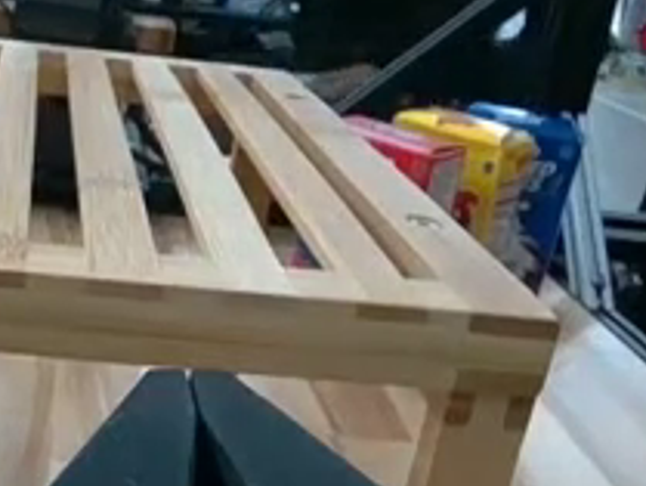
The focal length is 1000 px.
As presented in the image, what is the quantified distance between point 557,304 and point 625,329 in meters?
0.047

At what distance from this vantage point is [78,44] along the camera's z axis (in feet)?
2.199

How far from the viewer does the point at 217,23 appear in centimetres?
203.7

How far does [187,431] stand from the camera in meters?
0.086

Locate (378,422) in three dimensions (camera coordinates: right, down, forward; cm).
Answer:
(2.5, 9.0, 51.7)

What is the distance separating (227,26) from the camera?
2.037 meters

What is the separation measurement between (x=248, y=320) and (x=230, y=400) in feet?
0.346

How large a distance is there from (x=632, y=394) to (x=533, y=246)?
0.115 meters

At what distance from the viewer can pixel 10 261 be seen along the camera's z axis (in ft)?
0.620

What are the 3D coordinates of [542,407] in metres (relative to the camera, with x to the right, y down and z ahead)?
(0.114, 0.089, 0.577)

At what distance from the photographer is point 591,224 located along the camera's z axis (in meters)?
0.773

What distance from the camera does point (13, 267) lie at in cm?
18.7

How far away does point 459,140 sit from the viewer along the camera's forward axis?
0.614m

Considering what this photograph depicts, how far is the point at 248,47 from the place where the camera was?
204.6cm

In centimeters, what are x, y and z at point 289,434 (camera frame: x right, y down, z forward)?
(-0.3, 1.7, 8.8)
